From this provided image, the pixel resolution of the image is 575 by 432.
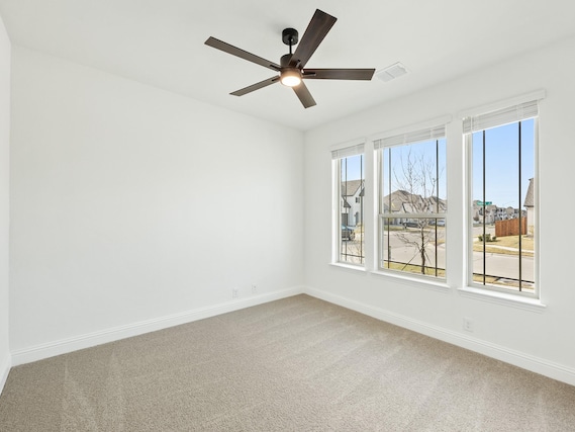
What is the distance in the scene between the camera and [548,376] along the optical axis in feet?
7.53

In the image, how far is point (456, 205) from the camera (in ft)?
9.67

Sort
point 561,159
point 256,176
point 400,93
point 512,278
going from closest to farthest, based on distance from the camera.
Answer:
1. point 561,159
2. point 512,278
3. point 400,93
4. point 256,176

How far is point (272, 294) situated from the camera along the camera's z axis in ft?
14.6

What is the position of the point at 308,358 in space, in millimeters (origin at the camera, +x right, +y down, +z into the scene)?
(206, 1344, 2703)

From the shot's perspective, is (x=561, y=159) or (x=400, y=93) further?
(x=400, y=93)

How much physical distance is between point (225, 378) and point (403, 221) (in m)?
2.66

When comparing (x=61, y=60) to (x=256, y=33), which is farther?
(x=61, y=60)

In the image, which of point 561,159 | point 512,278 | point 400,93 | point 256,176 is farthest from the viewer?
point 256,176

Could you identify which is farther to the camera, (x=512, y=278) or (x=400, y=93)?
(x=400, y=93)

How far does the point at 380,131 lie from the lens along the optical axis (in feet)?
12.1

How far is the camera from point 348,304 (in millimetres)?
4079

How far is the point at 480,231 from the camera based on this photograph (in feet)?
9.48

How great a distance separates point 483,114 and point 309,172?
2583 mm

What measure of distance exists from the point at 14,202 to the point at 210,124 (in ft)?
6.96

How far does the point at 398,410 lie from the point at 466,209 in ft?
6.67

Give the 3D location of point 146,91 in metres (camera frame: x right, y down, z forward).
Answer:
(-1.58, -1.40, 3.31)

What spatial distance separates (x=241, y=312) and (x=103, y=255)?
1.80m

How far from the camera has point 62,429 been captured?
188cm

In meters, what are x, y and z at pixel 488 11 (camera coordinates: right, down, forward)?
(1.44, -1.46, 2.00)

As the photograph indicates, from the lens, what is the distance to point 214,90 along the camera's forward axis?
340cm

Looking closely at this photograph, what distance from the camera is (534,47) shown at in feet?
7.74

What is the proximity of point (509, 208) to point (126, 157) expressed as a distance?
156 inches
